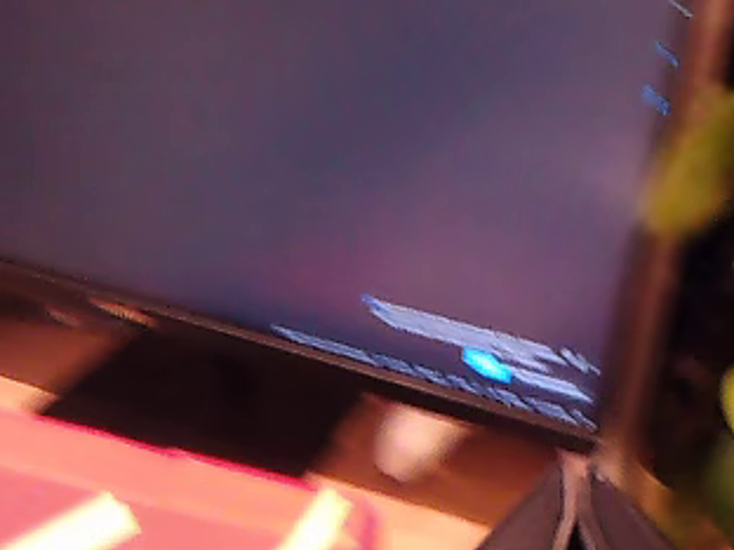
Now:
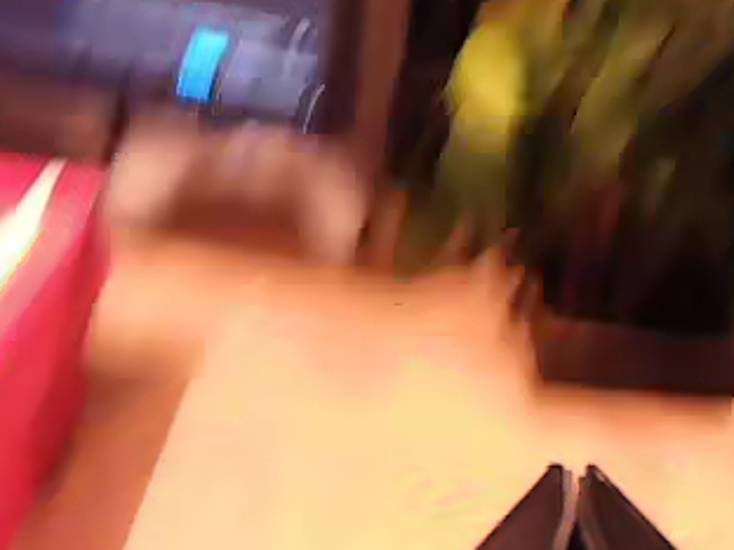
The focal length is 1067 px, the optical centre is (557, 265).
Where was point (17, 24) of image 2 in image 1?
[313, 331]
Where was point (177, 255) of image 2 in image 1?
[433, 527]
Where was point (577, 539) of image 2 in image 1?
on the gripper
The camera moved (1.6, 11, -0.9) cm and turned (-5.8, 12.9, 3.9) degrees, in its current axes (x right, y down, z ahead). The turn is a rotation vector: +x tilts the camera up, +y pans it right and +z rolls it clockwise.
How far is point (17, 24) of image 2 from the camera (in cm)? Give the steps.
In image 1: (313, 331)
Lens distortion: small
Corrected for the turn = (313, 331) rotated by (5.8, -12.9, -3.9) degrees = (44, 250)
Shift in y = 250 - 24 = 226 px
Pixels from centre = 250 - 265 = -15 px
Depth = (focal length * move down - pixels from centre * move ahead) / shift = (1067 * 11 - (-15) * (-0.9)) / 226 = (11737 - 13.5) / 226 = 11723.5 / 226 = 51.9 cm
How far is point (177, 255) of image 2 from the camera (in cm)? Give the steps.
In image 1: (433, 527)
Lens distortion: small
Corrected for the turn = (433, 527) rotated by (5.8, -12.9, -3.9) degrees = (199, 441)
Shift in y = 441 - 255 = 186 px
Pixels from centre = 441 - 265 = 176 px
Depth = (focal length * move down - pixels from centre * move ahead) / shift = (1067 * 11 - 176 * (-0.9)) / 186 = (11737 - (-158.4)) / 186 = 11895.4 / 186 = 64.0 cm
